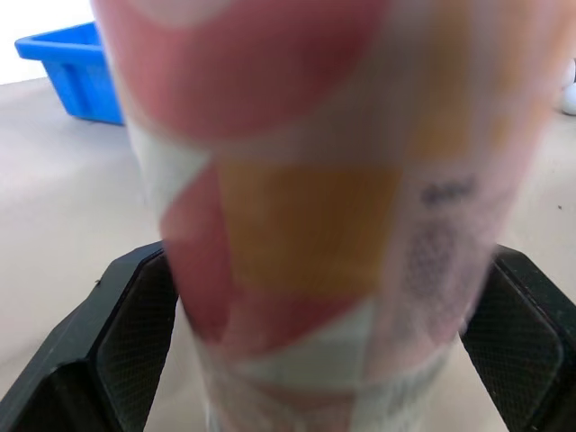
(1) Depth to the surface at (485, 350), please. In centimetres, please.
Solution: 7.3 cm, roughly.
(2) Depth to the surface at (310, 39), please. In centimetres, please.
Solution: 4.5 cm, roughly.
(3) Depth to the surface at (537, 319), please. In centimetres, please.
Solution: 6.1 cm, roughly.
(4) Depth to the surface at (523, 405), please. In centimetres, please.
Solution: 6.3 cm, roughly.
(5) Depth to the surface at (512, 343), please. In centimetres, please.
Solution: 6.5 cm, roughly.
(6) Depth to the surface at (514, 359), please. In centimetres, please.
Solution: 6.5 cm, roughly.
